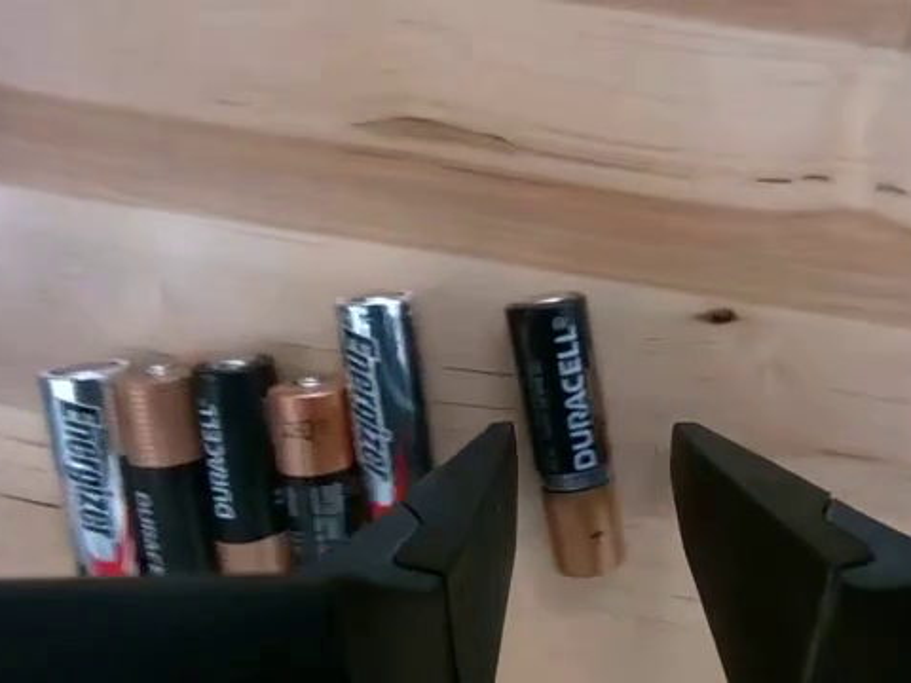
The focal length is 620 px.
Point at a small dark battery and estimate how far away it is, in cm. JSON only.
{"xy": [308, 401], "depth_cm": 10.8}
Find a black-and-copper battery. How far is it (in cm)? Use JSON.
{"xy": [547, 319], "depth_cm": 10.7}
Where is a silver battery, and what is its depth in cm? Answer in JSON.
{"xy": [80, 386], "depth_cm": 11.0}
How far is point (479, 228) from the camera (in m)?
0.110
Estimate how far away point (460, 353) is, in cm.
11.5
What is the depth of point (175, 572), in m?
0.113
